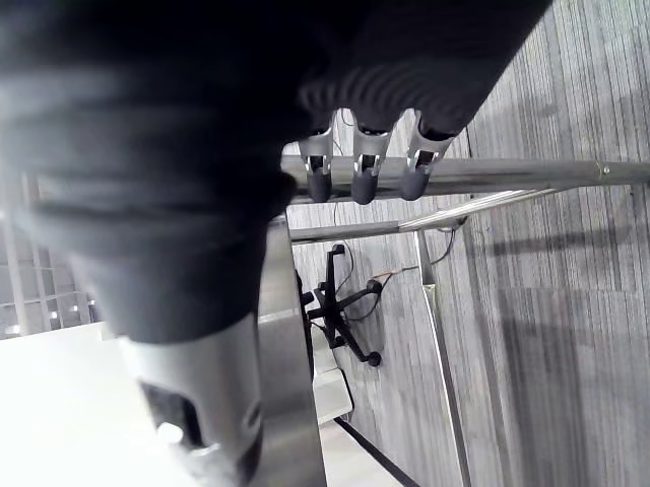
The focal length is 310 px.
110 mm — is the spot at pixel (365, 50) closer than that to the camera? Yes
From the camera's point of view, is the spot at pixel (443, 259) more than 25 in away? Yes
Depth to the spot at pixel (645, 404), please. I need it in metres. Maybe 0.574 m.
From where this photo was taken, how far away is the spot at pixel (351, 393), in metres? Looks like 1.630 m.
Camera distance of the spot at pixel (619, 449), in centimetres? 62.1 cm from the camera.
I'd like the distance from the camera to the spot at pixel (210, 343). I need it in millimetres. Approximately 66 mm.
